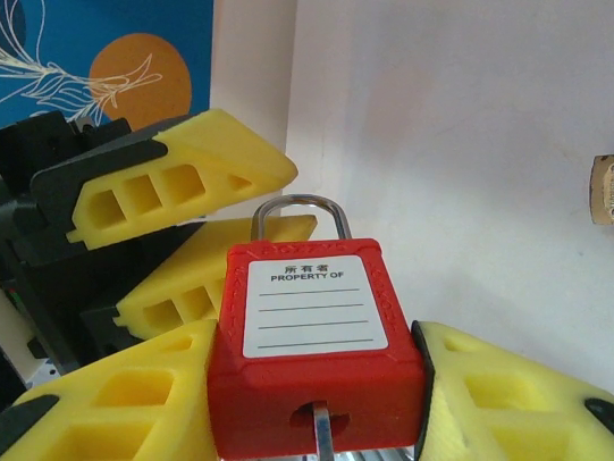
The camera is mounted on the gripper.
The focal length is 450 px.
<question>Find the left/right offset of the red padlock at pixel column 314, row 370 relative to the tips of the gripper. Tell me briefly.</question>
<answer>Around 1 mm left.</answer>
<question>How far is the metal key at pixel column 320, row 429 from my fingertips? Tell me briefly.</question>
<answer>roughly 21 mm</answer>
